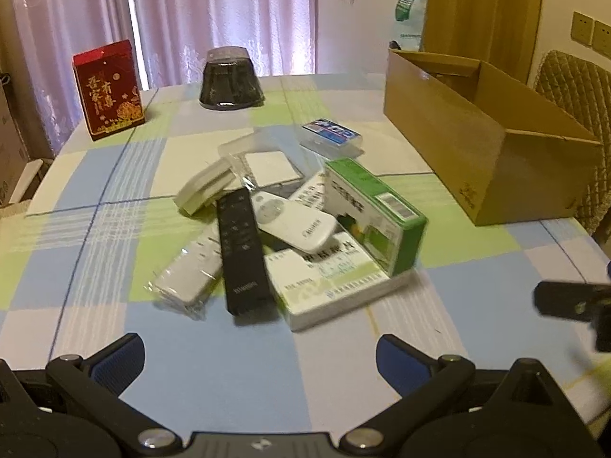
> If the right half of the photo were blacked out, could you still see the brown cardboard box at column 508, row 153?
no
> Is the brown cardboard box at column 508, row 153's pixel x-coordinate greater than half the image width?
yes
